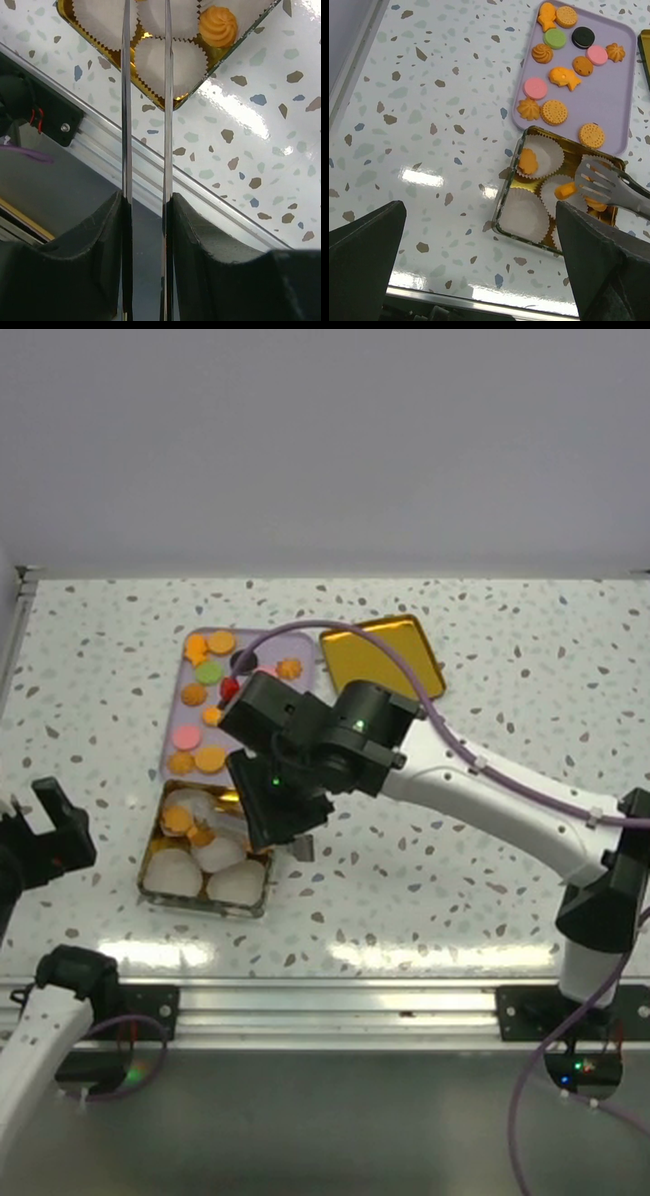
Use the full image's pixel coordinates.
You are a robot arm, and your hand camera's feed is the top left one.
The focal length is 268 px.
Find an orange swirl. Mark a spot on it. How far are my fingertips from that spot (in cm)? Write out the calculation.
Where the fingertips would meet: pixel (147, 199), depth ≈ 14.9 cm
Orange swirl: pixel (218, 26), depth ≈ 25.6 cm
Ahead = object depth - fingertip depth = 25.6 - 14.9 = 10.7 cm
Right of the fingertips ≈ 6.7 cm
Down from the fingertips ≈ -15.4 cm
Total distance = sqrt(ahead^2 + right^2 + down^2) = sqrt(10.7^2 + 6.7^2 + (-15.4)^2) = 19.9 cm
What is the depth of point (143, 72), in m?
0.309
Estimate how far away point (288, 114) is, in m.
0.307
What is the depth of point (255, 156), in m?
0.342
